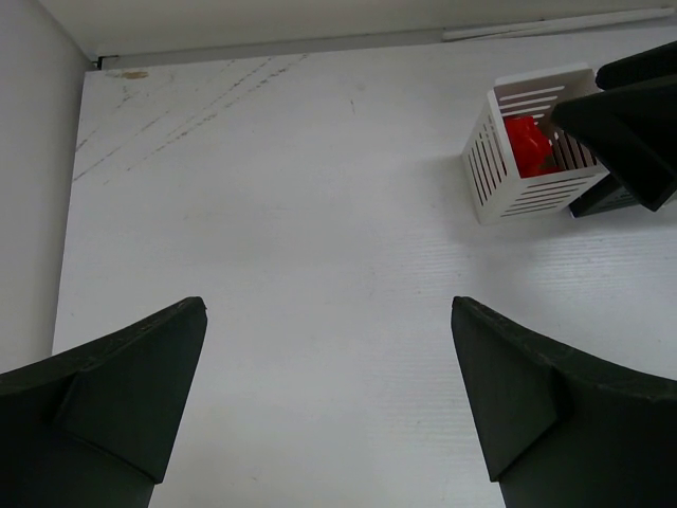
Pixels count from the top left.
The range offset of pixel (439, 48) beyond pixel (423, 419) is 8 centimetres.
The photo places pixel (141, 280) at a depth of 40 centimetres.
The segment joining pixel (65, 348) and pixel (292, 150) has a length of 29 centimetres.
From the look of it, pixel (308, 399) is 36 centimetres from the camera.
